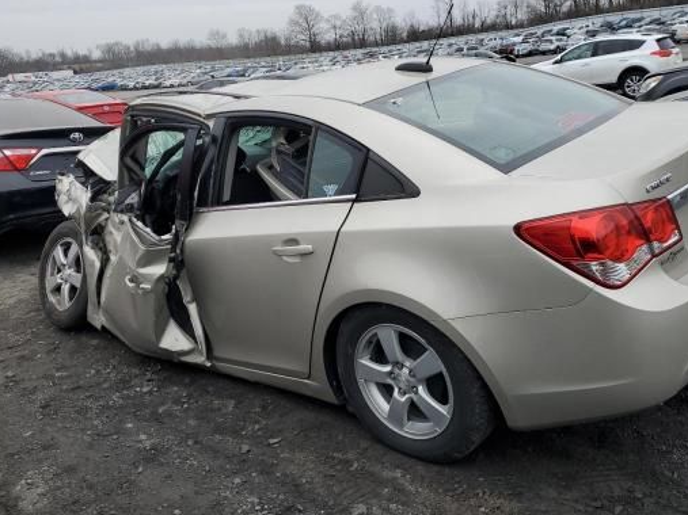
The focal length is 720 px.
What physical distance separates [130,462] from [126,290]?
0.91 metres

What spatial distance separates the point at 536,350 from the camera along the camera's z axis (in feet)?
7.56

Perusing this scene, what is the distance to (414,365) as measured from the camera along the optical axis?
2.65m

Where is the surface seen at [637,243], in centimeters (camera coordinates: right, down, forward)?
(92, -4, 223)

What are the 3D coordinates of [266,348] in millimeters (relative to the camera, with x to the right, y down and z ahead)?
(-337, 400, 3184)

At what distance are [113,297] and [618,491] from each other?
264cm

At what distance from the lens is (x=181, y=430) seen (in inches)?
133

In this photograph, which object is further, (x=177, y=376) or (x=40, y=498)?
(x=177, y=376)

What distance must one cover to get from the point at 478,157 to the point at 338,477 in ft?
4.43

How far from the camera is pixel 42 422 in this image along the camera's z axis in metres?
3.61

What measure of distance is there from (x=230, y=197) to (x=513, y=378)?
1.56 meters

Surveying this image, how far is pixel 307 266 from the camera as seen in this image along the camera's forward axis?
2833mm

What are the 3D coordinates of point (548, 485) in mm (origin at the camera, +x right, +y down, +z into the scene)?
(748, 834, 2622)

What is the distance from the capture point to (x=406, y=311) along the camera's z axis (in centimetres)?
254

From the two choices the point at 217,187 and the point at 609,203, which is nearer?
the point at 609,203

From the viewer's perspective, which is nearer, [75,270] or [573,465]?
[573,465]

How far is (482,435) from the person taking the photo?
2582 mm

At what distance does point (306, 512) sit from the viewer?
2672 millimetres

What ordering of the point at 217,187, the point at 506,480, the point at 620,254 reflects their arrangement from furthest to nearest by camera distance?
the point at 217,187, the point at 506,480, the point at 620,254

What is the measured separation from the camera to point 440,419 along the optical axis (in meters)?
2.67

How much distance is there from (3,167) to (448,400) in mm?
4801

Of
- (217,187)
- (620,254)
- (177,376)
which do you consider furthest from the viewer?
(177,376)

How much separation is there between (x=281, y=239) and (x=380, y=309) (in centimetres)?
55
